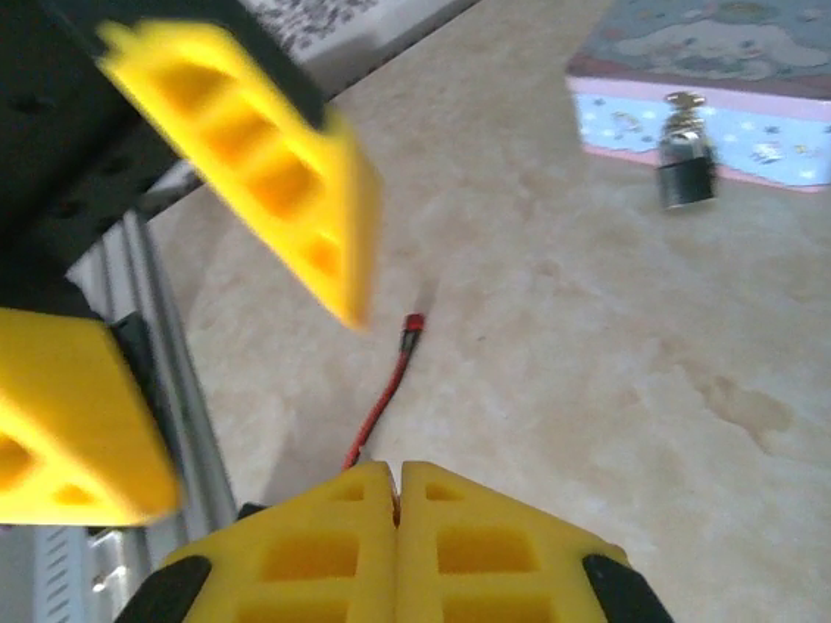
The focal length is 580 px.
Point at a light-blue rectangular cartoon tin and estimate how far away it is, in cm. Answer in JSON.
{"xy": [762, 43], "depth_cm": 35.4}
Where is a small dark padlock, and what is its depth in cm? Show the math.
Position in the image: (687, 156)
Opposite edges: (686, 93), (686, 204)
Apparent size = 204 - 93 = 111 px
Real size ≈ 7.2 cm
Depth = focal length · real size / apparent size = 580 · 7.2 / 111 = 37.6 cm
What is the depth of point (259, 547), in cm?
6.6
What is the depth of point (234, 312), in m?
0.499
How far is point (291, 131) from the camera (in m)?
0.099
